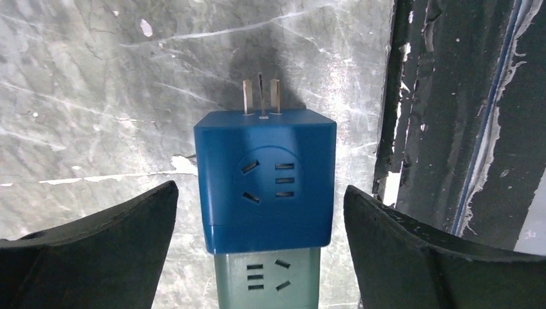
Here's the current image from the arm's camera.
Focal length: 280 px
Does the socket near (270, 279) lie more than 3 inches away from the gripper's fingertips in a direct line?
No

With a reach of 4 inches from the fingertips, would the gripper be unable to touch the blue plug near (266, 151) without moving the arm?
No

